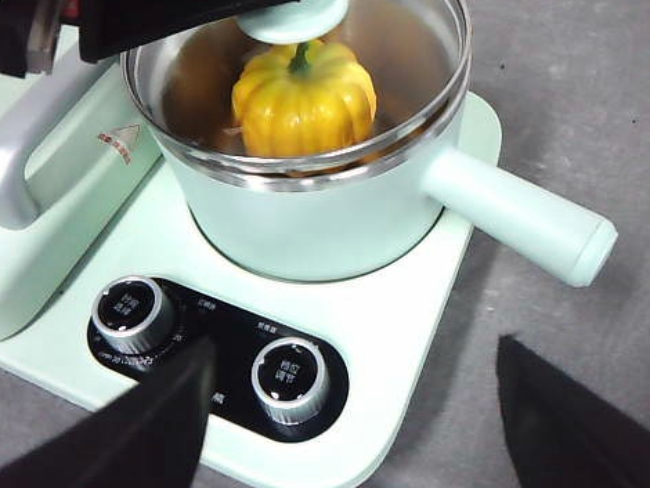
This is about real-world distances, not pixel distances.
Now find how far pixel (357, 104) is from pixel (205, 472). Answer: roughly 20.7 cm
Figure out whether pixel (147, 396) or pixel (549, 209) is nearer the camera. Answer: pixel (147, 396)
From the camera's point of view, is pixel (313, 31) or pixel (357, 104) farther away? Answer: pixel (357, 104)
What's the as-the-crow-flies distance from pixel (154, 183) to pixel (549, 209)? Answer: roughly 22.4 cm
